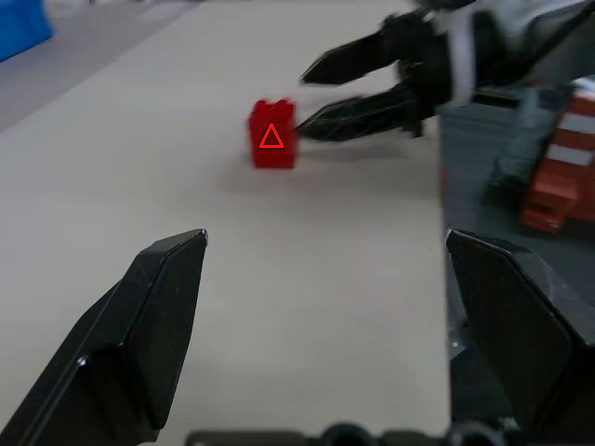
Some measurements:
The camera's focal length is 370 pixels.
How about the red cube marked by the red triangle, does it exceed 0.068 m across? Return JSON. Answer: {"result": false}
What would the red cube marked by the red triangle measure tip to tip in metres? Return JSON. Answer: {"result_m": 0.047}
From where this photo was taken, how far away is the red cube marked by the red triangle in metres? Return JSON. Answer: {"result_m": 0.252}
